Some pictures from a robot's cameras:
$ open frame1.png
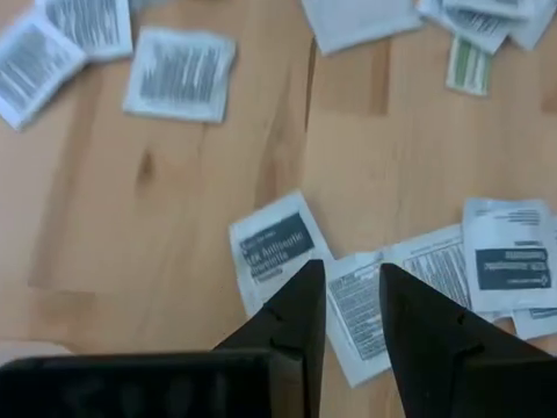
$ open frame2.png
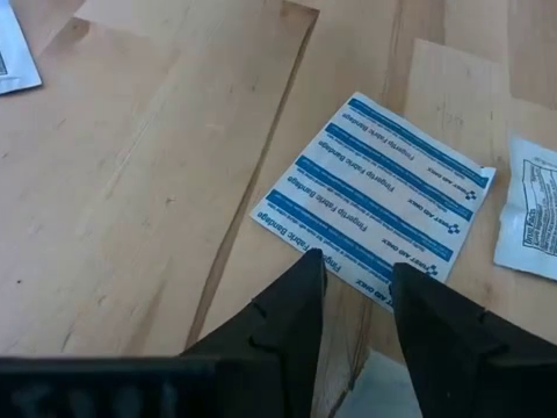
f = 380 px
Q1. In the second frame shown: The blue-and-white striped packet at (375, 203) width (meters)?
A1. The blue-and-white striped packet at (375, 203): about 0.068 metres.

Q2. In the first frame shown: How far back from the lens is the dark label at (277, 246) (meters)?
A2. Depth: 0.190 metres.

